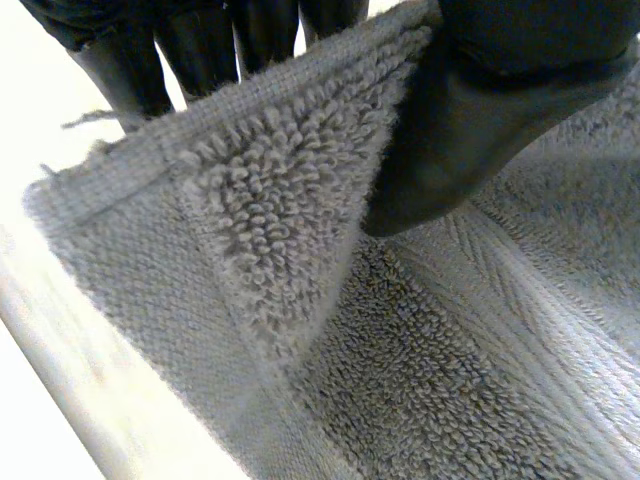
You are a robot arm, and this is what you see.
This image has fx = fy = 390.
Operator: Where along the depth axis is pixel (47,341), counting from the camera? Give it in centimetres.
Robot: 47.7 cm
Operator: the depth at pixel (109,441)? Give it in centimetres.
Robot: 48.0 cm
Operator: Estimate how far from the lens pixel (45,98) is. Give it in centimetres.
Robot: 49.5 cm
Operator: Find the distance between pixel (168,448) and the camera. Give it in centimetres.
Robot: 48.7 cm
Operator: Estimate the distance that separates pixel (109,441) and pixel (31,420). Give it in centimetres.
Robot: 9.3 cm
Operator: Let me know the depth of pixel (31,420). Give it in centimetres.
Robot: 46.8 cm
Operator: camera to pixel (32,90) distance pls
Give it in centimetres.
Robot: 49.4 cm
